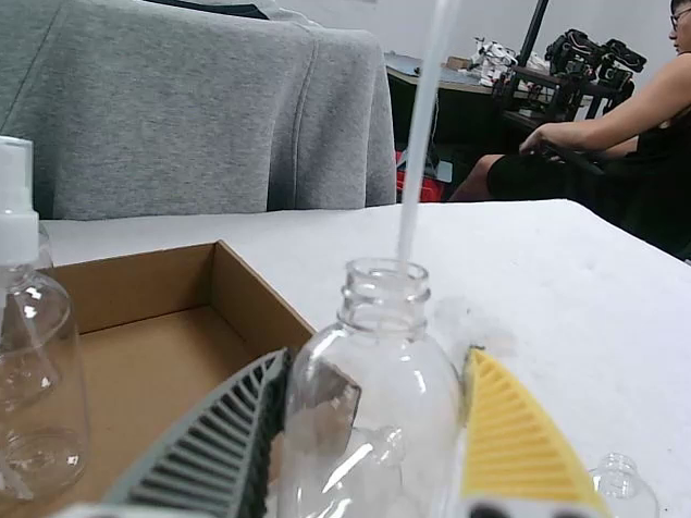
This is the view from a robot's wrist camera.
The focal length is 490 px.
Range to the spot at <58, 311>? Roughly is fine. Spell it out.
eighteen centimetres
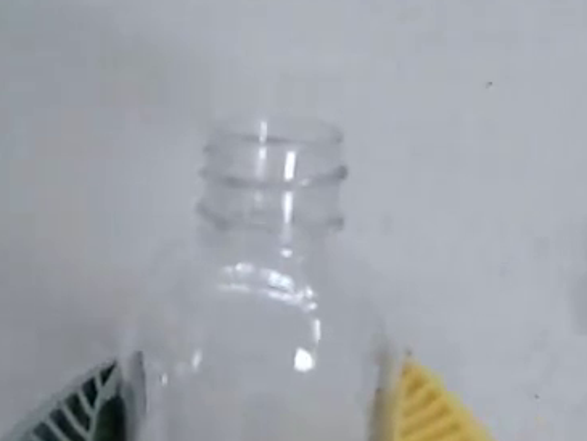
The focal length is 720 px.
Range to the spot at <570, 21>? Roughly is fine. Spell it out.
twenty-one centimetres
